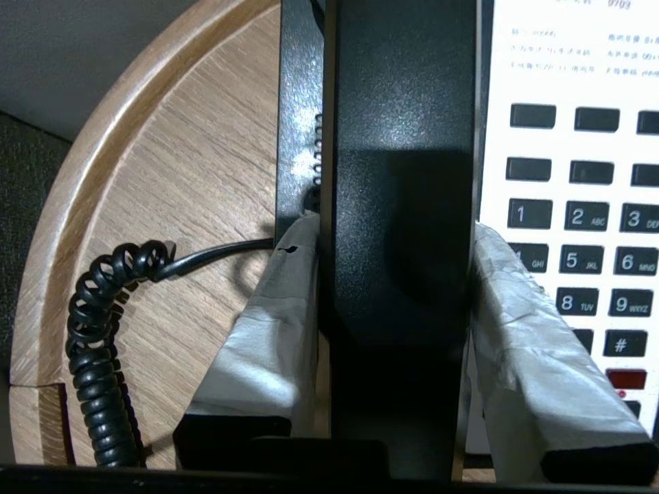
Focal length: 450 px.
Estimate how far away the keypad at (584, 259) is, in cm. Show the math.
Physical size ~ 1.5 cm
Opposite edges: (561, 258), (602, 260)
Size in pixels = sqrt((602 - 561)**2 + (260 - 258)**2) = 41 px
Distance from the camera = focal length * physical size / size in pixels = 450 * 1.5 / 41 = 16.5 cm
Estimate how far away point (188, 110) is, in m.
0.197
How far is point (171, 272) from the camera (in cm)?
19.3
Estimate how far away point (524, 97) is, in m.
0.151
